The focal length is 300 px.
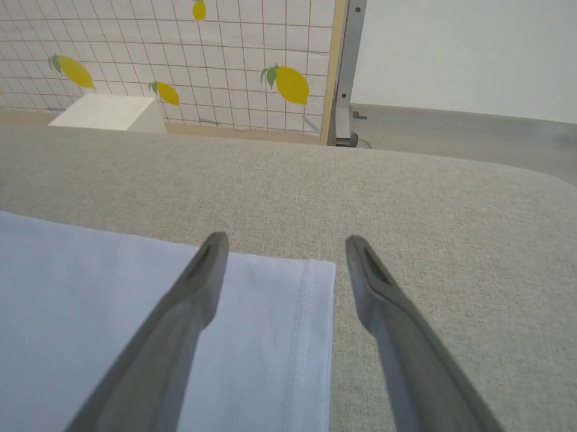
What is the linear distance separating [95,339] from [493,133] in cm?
101.9

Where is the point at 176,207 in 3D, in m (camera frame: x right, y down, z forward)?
(-0.082, -0.006, 0.213)

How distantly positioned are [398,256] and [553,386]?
0.331 ft

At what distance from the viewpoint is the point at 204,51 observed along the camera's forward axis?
2.033 feet

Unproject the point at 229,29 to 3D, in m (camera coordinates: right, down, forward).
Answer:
(-0.118, -0.375, 0.580)

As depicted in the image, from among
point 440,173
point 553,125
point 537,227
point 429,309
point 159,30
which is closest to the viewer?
point 429,309

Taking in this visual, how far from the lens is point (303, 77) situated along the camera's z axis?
63.2 centimetres

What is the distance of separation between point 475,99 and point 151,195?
870mm

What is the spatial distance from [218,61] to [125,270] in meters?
0.59

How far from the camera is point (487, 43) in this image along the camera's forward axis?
2.247 feet

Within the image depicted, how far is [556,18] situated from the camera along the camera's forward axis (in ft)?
2.06

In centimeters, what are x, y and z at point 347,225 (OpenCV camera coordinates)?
(4.1, 0.6, 21.2)

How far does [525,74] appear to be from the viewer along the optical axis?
72.0cm

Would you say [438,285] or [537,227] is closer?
[438,285]

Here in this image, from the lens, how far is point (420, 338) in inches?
2.72

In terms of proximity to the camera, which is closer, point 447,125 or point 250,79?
point 250,79

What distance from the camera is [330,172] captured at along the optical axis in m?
0.25

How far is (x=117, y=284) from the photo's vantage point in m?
0.17

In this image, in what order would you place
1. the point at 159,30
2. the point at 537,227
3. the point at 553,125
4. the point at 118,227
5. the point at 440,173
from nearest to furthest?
the point at 118,227
the point at 537,227
the point at 440,173
the point at 159,30
the point at 553,125

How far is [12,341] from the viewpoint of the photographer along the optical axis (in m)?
0.15

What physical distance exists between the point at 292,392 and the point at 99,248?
0.15 meters

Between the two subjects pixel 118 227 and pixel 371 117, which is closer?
pixel 118 227

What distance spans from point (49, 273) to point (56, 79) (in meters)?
0.81
